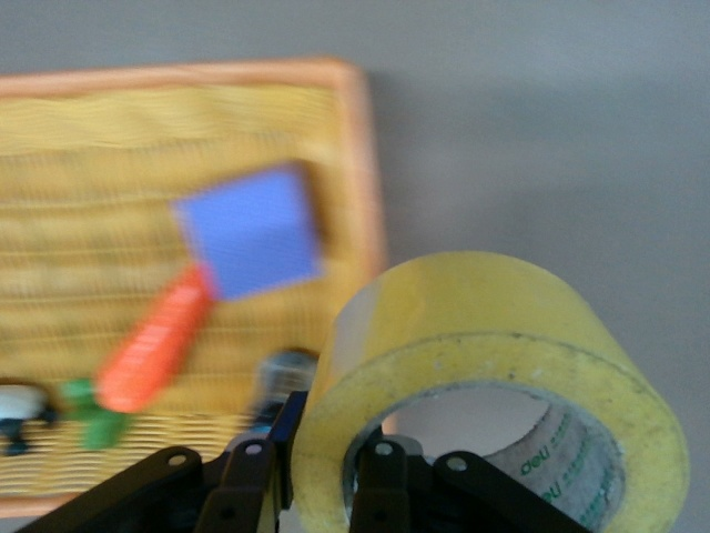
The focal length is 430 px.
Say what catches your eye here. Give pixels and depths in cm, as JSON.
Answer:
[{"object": "orange toy carrot", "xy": [154, 352], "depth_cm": 27.7}]

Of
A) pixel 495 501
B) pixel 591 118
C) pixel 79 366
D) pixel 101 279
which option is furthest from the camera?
pixel 79 366

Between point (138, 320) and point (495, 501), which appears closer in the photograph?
point (495, 501)

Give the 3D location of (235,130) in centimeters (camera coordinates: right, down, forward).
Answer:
(-7.2, -8.2, 25.1)

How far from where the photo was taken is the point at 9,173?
26.9cm

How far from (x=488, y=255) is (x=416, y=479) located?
0.223 feet

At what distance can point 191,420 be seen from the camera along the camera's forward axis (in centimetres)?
33.5

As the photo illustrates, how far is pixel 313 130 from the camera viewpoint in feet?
0.814

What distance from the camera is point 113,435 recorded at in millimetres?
313

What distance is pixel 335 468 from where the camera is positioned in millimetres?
118

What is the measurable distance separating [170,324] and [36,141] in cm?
13.2

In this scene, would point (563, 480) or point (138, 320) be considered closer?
point (563, 480)

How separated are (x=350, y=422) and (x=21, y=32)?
0.293 m

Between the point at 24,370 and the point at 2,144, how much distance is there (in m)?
0.170

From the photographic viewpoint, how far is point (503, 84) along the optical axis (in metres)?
0.264

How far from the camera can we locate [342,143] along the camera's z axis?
226 mm

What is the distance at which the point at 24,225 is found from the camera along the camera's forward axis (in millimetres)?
281

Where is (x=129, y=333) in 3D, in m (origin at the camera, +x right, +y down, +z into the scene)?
(-0.167, 0.046, 0.312)
